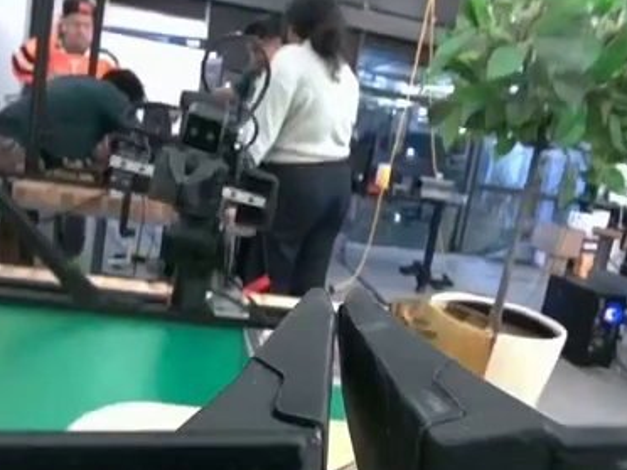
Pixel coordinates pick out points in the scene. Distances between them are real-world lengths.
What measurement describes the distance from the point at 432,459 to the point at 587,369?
3.608 metres

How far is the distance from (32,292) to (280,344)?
29.58 inches

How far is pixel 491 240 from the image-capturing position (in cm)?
520.3

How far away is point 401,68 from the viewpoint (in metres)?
4.805

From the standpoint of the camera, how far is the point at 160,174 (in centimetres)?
55.4

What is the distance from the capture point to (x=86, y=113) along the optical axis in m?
1.974

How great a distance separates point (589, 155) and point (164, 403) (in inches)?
17.53

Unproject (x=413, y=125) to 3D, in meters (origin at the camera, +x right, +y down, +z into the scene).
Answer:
(0.854, -0.940, 4.730)

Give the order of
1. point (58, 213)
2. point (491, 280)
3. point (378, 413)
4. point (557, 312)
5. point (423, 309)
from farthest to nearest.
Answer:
point (491, 280) → point (557, 312) → point (58, 213) → point (423, 309) → point (378, 413)

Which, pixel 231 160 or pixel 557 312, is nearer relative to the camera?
pixel 231 160

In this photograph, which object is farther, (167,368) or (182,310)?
(182,310)

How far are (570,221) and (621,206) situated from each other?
1.325 m

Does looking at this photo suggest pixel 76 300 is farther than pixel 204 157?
Yes

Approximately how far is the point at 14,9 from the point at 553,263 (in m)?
4.894

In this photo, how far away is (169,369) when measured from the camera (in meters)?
0.607

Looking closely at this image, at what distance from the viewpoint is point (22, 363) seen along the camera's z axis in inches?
22.22

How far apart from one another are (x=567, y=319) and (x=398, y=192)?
1538 millimetres

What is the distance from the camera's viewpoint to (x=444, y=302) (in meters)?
0.579

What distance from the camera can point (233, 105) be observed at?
619 mm

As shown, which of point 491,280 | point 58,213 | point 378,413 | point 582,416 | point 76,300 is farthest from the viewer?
point 491,280

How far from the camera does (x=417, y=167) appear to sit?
476.8cm

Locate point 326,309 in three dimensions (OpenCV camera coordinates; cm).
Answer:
(0.2, 1.3, 9.4)

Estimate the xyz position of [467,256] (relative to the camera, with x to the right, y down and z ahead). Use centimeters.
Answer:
(144.1, 20.2, 522.1)
